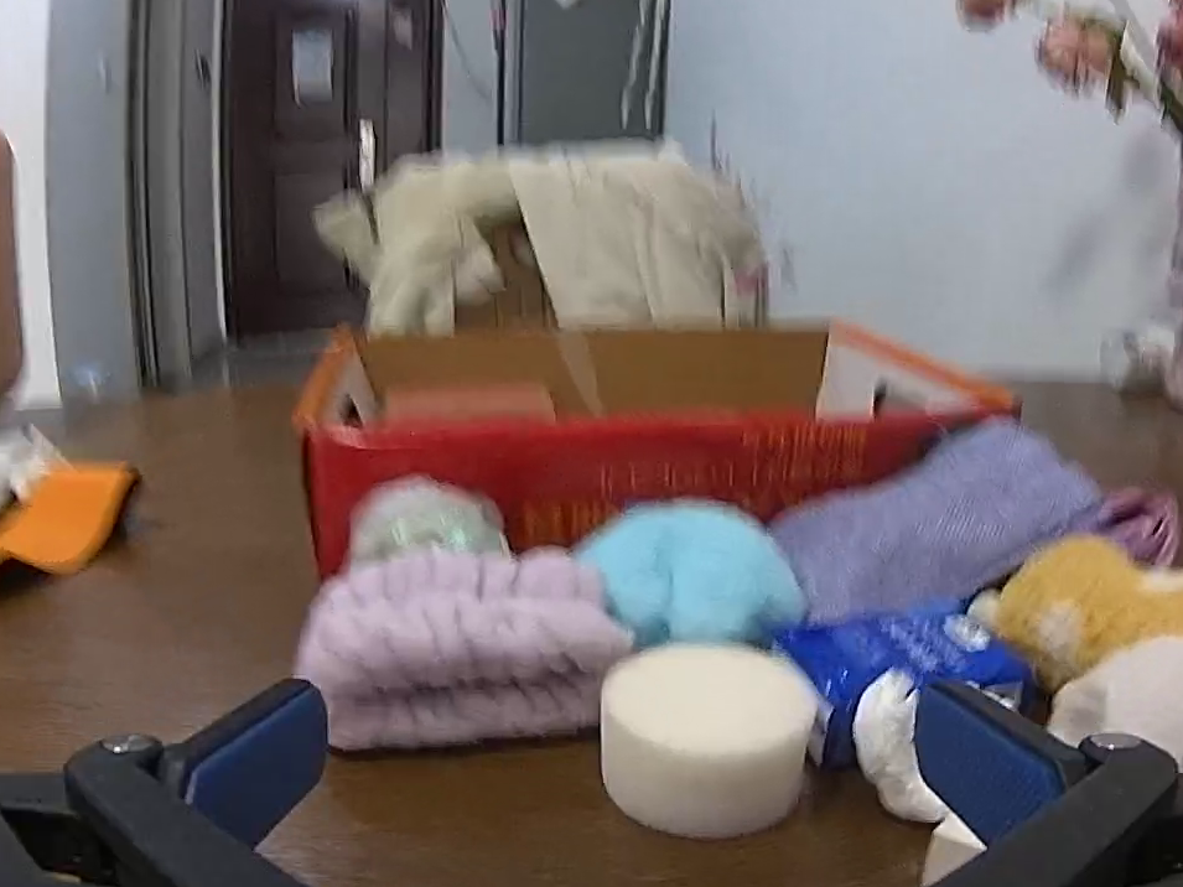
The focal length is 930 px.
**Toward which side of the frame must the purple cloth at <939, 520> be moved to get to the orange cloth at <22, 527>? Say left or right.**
Left

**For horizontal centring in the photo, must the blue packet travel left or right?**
Left

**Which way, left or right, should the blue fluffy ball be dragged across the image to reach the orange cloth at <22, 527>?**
Left

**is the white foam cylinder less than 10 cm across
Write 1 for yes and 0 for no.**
1

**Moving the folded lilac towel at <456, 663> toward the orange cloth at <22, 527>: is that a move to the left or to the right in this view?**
Left

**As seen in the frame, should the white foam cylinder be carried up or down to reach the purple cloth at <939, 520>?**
Up

